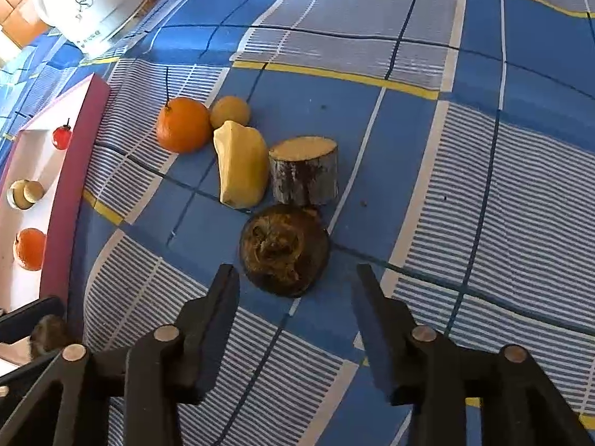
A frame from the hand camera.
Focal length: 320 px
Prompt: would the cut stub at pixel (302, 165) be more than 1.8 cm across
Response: yes

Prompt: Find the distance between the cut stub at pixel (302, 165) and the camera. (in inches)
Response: 6.0 in

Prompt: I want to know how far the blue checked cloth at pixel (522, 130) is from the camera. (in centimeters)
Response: 15.5 cm

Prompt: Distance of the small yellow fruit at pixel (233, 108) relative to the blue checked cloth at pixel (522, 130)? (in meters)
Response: 0.186 m

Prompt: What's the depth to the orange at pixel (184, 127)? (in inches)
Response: 8.0 in

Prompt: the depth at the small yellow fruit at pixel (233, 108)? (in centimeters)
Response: 20.6 cm

